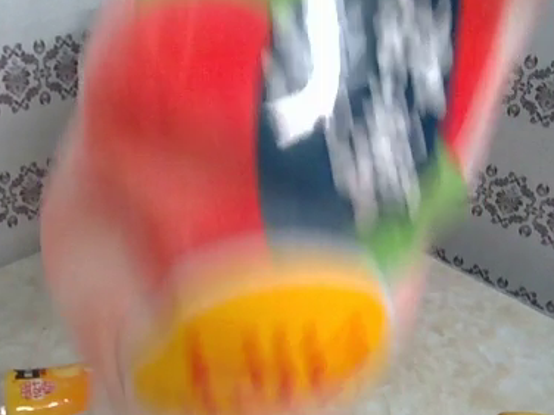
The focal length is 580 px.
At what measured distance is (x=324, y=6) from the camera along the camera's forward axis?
79 millimetres

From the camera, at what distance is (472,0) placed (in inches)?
3.41

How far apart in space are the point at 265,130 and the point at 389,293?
3.5cm

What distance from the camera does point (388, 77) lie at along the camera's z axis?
0.083 meters

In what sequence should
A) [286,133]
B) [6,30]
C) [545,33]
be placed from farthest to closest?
[545,33] → [6,30] → [286,133]

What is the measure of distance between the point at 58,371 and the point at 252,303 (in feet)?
1.319

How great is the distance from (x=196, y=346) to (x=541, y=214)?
69.9 cm

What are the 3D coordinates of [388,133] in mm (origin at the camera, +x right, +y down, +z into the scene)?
(15, -10, 85)

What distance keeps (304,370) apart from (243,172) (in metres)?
0.033

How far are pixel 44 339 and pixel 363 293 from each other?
51.8 centimetres

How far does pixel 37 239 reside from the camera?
2.174ft

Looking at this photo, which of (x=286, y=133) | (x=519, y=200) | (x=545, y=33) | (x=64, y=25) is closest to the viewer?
(x=286, y=133)

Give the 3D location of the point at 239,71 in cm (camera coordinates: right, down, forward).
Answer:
(-0.5, -1.8, 7.8)

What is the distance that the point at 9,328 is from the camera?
0.541 metres

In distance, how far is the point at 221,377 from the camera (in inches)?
3.59

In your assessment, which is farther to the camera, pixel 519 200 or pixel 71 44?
pixel 519 200

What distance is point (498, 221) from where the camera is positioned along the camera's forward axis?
0.749 metres

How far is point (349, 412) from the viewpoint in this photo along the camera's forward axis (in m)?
0.515

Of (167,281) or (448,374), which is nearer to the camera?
(167,281)

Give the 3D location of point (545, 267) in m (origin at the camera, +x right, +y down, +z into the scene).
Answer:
(0.314, 0.071, 0.731)

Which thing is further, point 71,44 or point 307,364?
point 71,44

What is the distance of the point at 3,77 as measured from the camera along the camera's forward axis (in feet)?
1.818

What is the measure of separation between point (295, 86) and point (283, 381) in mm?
46
